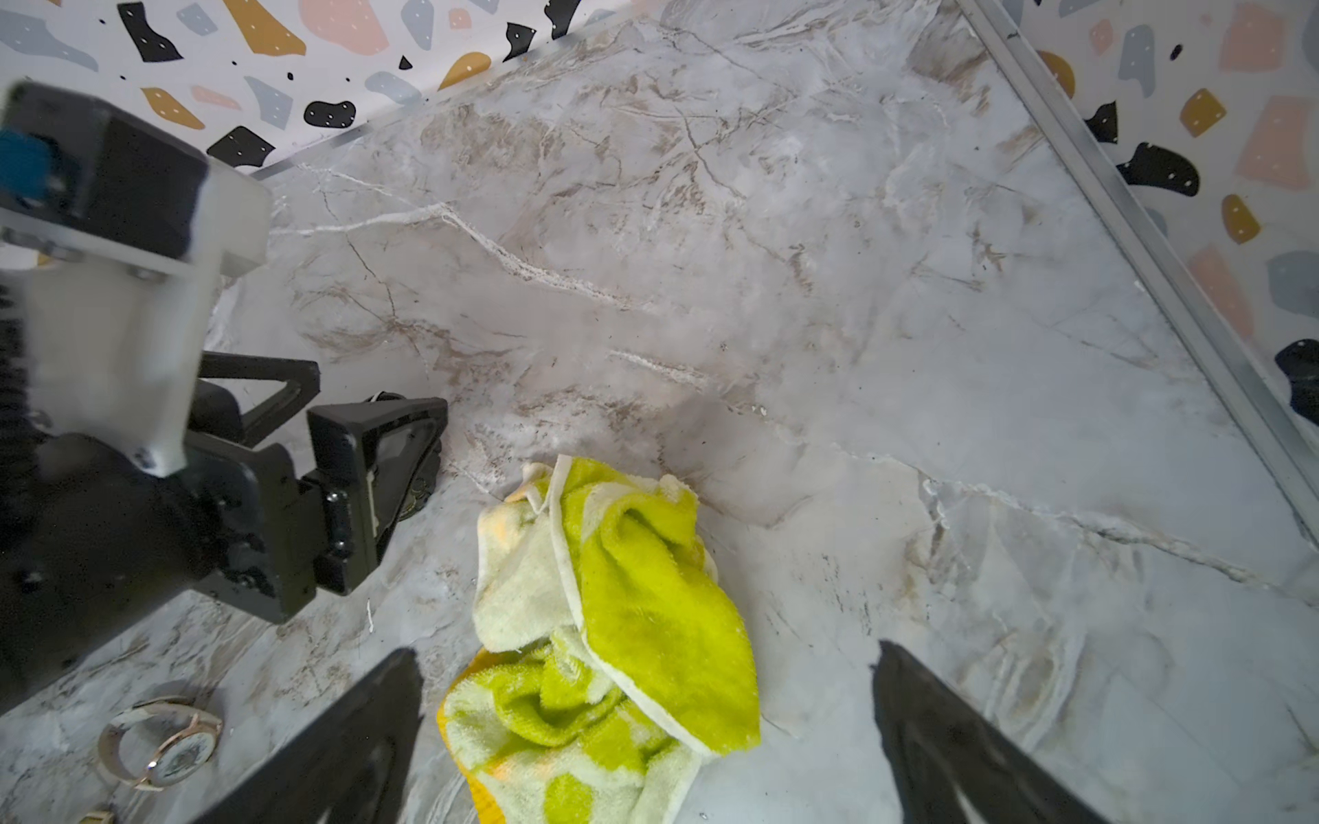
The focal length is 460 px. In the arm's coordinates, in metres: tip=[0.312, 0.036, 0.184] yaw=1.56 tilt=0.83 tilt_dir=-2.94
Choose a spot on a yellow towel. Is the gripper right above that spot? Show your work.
Yellow towel: at (628, 557)
Going straight down, the gripper lands at: (715, 625)
Gap right in the picture ≈ -0.034 m
Gap up in the picture ≈ 0.027 m
Picture right, in the arm's axes = (cos(yaw), sin(yaw)) = (cos(1.56), sin(1.56)) = (0.011, 1.000)
Picture up, in the arm's axes = (-sin(yaw), cos(yaw)) = (-1.000, 0.011)
Move = gap right × picture right + gap up × picture up = -0.034 × (0.011, 1.000) + 0.027 × (-1.000, 0.011) = (-0.027, -0.034) m
Target = tip + move = (0.312, 0.036) + (-0.027, -0.034) = (0.285, 0.002) m
Length of the move = √((-0.027)² + (-0.034)²) = 0.043 m
Lined up (within 0.02 m)? 0.043 ≥ 0.02, so no
